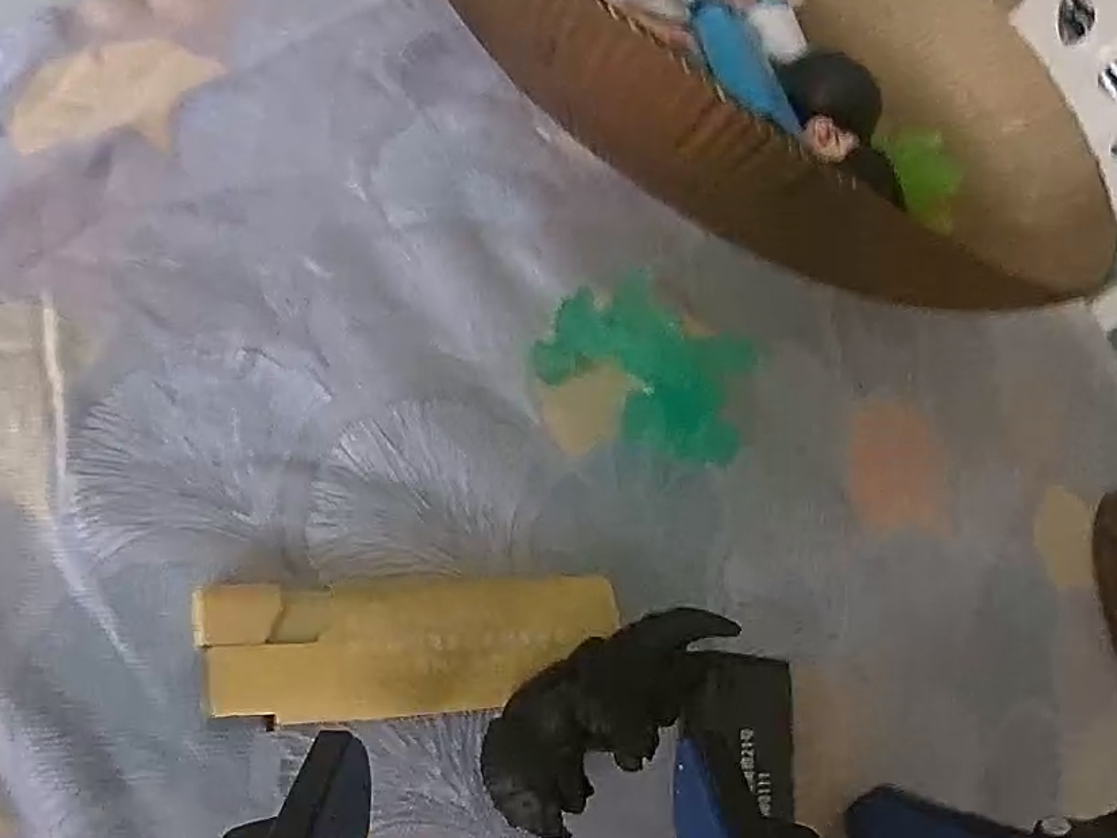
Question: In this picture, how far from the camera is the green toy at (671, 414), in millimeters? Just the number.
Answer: 177

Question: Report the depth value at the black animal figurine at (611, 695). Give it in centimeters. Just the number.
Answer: 13.1

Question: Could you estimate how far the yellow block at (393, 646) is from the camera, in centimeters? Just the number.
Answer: 13.9

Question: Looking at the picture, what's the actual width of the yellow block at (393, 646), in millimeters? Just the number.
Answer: 24

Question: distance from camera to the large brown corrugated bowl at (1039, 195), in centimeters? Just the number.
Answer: 23.6

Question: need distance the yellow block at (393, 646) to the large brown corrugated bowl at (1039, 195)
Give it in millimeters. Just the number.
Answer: 268

